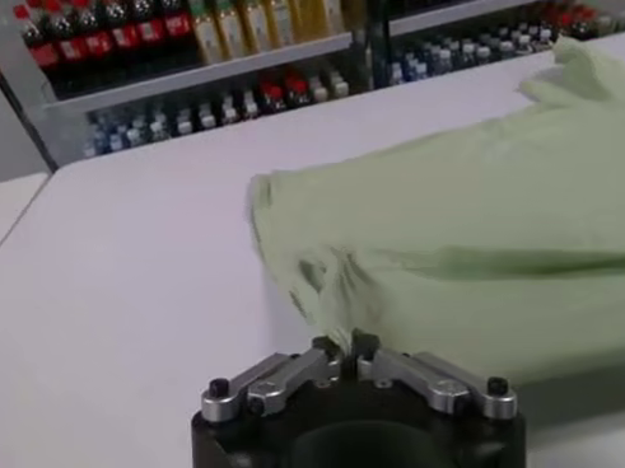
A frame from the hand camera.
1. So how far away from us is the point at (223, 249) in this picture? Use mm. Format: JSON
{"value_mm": 389}
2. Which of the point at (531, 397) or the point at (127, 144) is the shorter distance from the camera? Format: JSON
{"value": "point at (531, 397)"}
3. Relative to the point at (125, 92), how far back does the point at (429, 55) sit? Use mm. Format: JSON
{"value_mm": 203}
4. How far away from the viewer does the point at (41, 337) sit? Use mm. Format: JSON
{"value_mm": 340}
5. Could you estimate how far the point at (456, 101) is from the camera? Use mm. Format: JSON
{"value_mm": 553}
